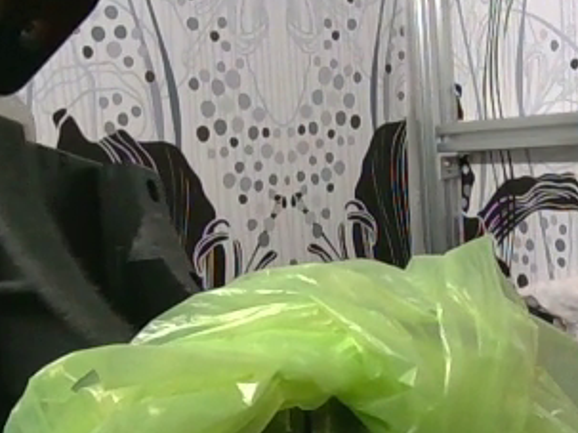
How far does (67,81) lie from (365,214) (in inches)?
13.96

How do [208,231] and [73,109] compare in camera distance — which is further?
[208,231]

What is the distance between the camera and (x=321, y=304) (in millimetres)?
122

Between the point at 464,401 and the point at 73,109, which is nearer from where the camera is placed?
the point at 464,401

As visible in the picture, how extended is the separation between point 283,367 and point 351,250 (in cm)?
74.6

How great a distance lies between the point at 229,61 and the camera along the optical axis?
0.753m

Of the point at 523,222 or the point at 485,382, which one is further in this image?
the point at 523,222

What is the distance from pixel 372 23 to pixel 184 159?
0.881 ft

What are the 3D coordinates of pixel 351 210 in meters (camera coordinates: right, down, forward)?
(0.071, -0.005, 0.843)

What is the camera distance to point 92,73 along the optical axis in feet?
2.251

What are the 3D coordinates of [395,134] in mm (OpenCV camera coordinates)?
(123, -93, 867)

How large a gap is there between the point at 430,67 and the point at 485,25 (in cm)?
7.8

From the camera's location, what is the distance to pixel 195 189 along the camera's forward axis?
0.745 metres

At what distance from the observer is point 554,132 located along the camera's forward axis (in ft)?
2.351

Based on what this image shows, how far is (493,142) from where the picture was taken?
0.785 metres

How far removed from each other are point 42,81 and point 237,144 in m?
0.196

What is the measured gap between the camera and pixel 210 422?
0.323 ft

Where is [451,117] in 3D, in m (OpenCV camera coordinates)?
(0.182, -0.110, 0.846)

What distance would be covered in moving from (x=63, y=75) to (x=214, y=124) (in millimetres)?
150

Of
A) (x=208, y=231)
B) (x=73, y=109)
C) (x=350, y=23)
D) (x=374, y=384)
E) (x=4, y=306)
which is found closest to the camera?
(x=374, y=384)

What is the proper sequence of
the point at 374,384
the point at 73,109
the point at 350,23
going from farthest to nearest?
the point at 350,23, the point at 73,109, the point at 374,384

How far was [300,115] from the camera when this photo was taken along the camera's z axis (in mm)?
800

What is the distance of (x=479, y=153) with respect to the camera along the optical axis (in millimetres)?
823
